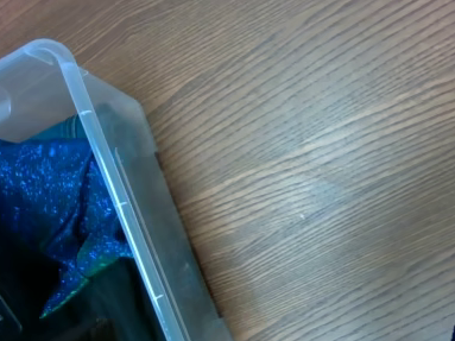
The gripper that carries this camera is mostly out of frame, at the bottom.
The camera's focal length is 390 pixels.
**Find the left/right offset of the container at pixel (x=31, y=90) relative to the tips of the gripper. No need to be exact.**
left: 10 inches

**Is the fingertip distance to the glittery blue cloth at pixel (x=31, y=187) shorter than 8.2 inches?**
no

**Along the line the hand is pointing, how far ahead of the fingertips does the container lie? No need to be exact.**
~12 inches

